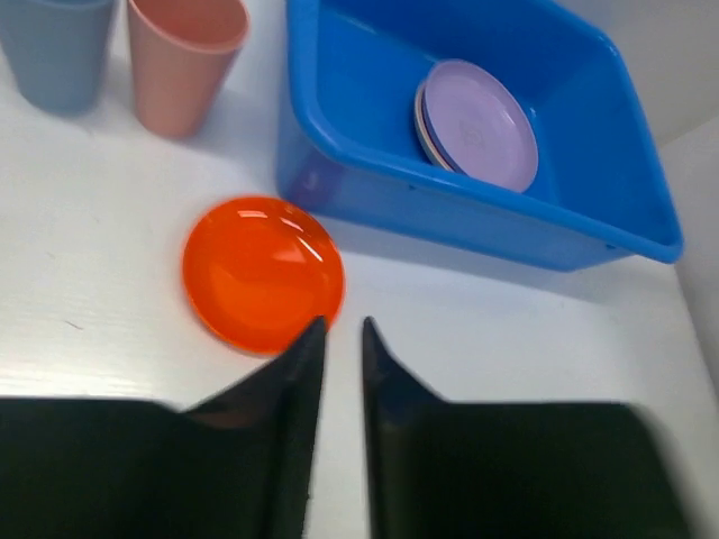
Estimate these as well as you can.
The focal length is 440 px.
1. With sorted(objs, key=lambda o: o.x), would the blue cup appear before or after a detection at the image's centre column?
before
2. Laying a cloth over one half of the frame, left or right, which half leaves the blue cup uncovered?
right
